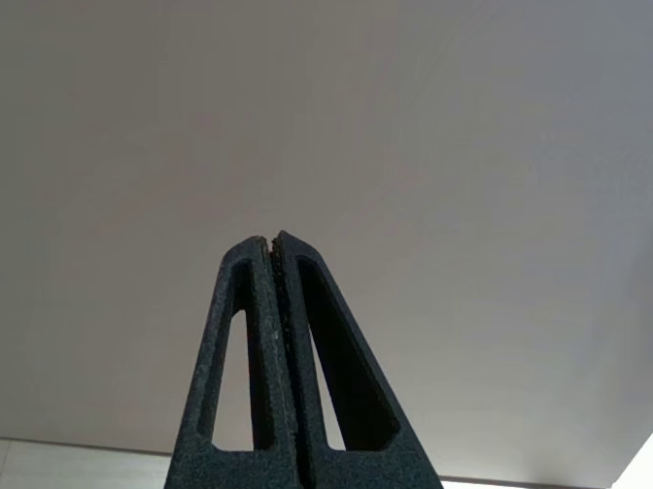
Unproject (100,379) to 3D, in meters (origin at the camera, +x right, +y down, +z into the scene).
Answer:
(-0.293, 0.177, 0.777)

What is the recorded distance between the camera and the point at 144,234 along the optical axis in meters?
0.64

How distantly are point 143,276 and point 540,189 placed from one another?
15.88 inches

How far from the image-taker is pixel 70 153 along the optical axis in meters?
0.58

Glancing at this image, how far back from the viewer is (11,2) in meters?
0.49

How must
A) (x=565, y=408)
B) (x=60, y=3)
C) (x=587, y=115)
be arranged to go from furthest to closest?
(x=565, y=408) → (x=587, y=115) → (x=60, y=3)

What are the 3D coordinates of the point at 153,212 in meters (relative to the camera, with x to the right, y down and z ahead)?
(-0.174, -0.032, 0.620)

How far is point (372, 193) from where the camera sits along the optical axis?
2.021 ft

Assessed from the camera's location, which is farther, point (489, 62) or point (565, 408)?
point (565, 408)

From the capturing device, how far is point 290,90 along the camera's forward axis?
0.55 metres

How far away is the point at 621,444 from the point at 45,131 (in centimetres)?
78.8

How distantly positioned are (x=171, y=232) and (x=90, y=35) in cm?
20.9

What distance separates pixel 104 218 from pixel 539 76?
0.41 metres

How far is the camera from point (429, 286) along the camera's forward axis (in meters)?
0.69

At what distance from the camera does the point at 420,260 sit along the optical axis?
0.67 m

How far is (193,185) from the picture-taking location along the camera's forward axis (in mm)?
603

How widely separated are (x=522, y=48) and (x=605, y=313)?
32.0cm

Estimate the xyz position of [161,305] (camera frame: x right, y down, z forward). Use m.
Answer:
(-0.188, 0.070, 0.699)

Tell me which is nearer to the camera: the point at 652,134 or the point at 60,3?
the point at 60,3

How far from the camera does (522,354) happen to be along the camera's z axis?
29.72 inches

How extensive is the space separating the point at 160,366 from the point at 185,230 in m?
0.22

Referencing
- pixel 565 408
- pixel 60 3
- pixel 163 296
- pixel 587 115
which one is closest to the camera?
pixel 60 3
